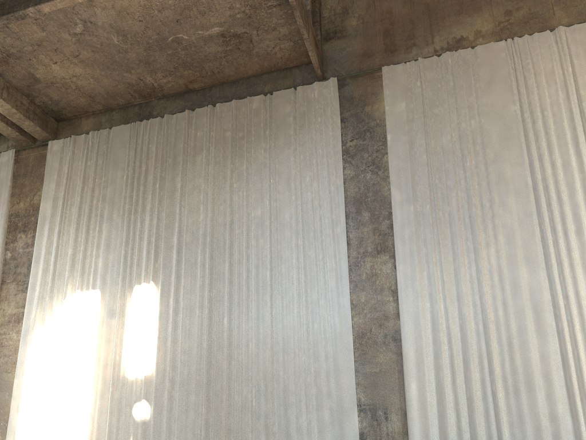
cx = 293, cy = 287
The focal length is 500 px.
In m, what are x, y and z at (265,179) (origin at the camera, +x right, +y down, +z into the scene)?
(-0.60, -2.35, 10.87)

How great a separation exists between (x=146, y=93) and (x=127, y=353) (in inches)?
253

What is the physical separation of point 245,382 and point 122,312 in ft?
11.1

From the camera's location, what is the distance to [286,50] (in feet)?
36.6

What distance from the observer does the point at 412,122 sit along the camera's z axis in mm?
10248

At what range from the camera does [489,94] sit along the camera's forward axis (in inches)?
389

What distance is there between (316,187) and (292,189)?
1.72 ft

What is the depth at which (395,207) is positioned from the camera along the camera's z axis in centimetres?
981

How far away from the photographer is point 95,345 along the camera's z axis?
35.9ft

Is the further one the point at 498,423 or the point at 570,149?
the point at 570,149

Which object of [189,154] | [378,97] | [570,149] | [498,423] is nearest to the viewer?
[498,423]

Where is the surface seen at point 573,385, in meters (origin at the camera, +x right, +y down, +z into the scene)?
(4.48, 1.56, 8.03)

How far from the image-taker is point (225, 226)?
427 inches

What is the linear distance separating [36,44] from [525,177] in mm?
10445

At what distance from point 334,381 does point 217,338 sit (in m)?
2.55

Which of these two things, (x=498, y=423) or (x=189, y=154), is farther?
(x=189, y=154)

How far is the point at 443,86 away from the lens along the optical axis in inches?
402

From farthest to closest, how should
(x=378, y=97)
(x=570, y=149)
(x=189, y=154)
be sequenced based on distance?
(x=189, y=154) → (x=378, y=97) → (x=570, y=149)

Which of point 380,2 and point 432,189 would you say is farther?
point 380,2

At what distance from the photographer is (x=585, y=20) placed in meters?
9.90

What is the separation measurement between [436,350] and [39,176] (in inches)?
428

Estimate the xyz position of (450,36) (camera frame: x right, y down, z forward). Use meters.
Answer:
(3.35, -5.34, 10.68)

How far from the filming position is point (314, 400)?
9273 mm
